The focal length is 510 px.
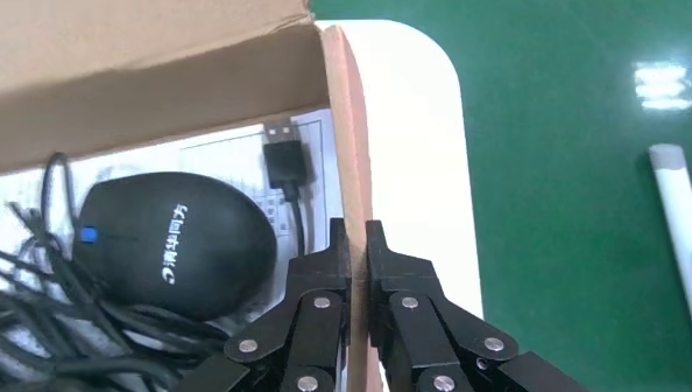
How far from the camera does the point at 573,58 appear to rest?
3.484 ft

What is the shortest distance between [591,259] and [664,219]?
16.7 cm

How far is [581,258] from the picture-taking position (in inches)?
37.55

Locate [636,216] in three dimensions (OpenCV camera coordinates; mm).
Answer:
(551, 40, 978)

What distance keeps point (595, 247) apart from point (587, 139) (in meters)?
0.21

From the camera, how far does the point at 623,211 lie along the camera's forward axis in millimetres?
980

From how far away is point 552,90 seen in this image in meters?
1.04

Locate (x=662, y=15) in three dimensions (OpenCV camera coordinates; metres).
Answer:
(0.654, -0.371, 1.095)

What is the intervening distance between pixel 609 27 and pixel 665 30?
0.12m

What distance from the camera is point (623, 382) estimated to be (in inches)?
35.31

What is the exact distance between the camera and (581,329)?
0.92 meters

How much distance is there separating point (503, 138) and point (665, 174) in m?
0.31

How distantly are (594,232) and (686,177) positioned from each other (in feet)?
0.69

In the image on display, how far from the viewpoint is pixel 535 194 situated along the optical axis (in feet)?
3.23

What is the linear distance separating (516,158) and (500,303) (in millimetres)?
284

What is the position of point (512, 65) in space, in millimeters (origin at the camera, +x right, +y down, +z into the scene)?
(333, -260, 1053)

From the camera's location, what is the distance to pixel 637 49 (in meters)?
1.07

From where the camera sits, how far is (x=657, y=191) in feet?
3.26
